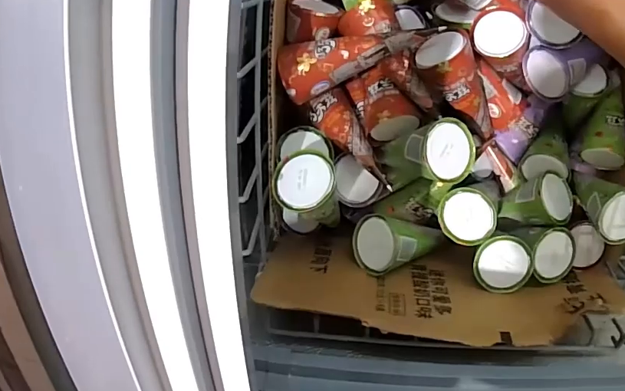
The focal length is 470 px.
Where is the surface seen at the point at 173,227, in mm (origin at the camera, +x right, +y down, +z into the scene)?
(-44, 9, 142)

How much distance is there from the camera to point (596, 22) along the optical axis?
28.0 cm

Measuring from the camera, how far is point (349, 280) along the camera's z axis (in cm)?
44.5

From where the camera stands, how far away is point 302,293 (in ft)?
1.36

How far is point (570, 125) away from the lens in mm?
502

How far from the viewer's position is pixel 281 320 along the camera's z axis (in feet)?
1.40

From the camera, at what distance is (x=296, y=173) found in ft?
1.42

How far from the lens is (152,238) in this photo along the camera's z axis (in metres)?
0.15

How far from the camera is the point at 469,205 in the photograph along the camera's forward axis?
447mm

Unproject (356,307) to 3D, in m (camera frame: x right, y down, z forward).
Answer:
(0.036, 0.097, 0.403)

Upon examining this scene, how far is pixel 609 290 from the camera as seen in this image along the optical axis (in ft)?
1.37

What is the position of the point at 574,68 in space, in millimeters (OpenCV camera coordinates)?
(245, -127, 392)
